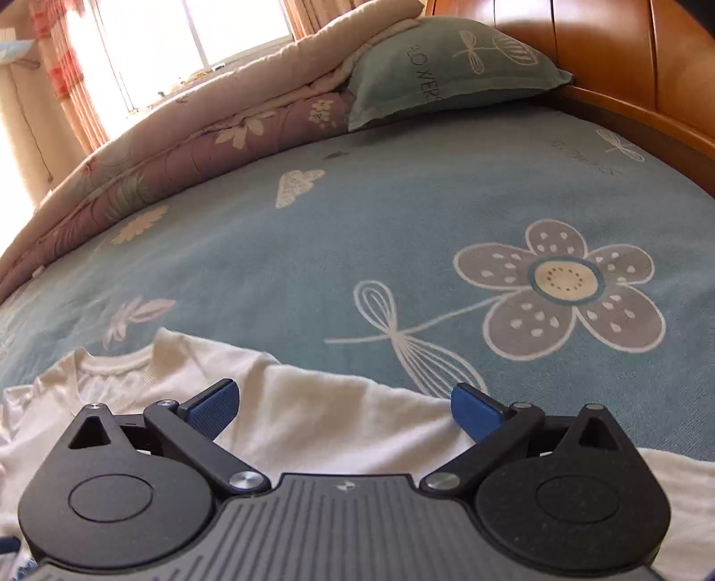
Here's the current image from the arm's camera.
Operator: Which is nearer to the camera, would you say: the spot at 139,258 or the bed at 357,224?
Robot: the bed at 357,224
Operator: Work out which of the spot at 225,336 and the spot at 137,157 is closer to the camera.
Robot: the spot at 225,336
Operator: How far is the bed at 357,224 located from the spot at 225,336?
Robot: approx. 6.3 inches
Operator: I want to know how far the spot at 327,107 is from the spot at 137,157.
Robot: approx. 18.8 inches
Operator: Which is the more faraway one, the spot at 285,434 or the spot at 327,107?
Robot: the spot at 327,107
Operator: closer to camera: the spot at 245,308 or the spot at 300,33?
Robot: the spot at 245,308
